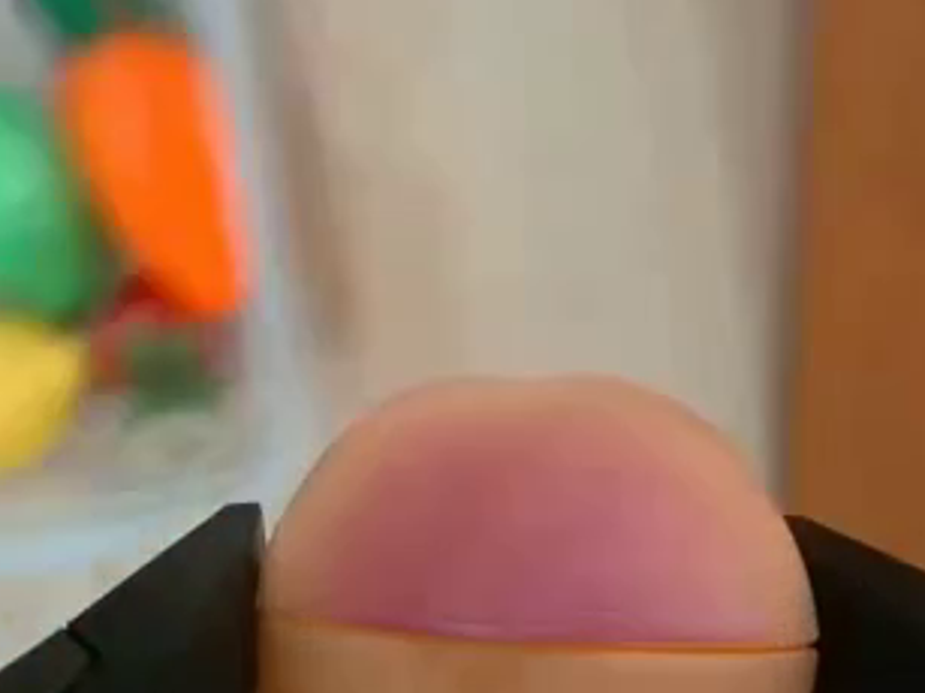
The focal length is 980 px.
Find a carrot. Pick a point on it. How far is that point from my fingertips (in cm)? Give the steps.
Where the fingertips would meet: at (516, 558), depth ≈ 10.9 cm
Carrot: at (137, 106), depth ≈ 22.9 cm
Forward = object depth − fingertip depth = 22.9 − 10.9 = 12.0 cm
Right of the fingertips ≈ -7.7 cm
Down from the fingertips ≈ -8.5 cm
Straight-line distance = √(forward² + right² + down²) = √(12.0² + (-7.7)² + (-8.5)²) = 16.6 cm
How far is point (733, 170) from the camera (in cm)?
27.0
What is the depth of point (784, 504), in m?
0.282
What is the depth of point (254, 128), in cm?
26.7
